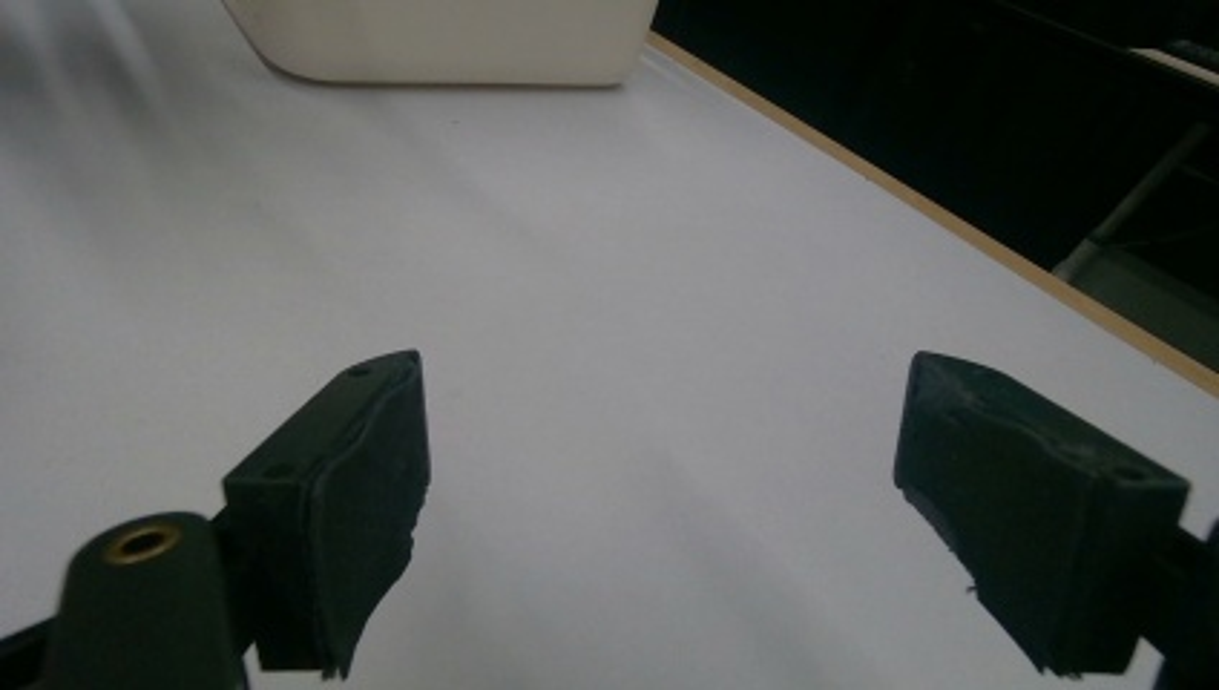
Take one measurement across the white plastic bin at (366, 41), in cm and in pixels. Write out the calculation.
Real size: about 23.1 cm
Edges: (251, 43), (642, 43)
Apparent size = 642 - 251 = 391 px
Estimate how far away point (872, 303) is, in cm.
31.0
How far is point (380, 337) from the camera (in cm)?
20.6
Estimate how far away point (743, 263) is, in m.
0.306
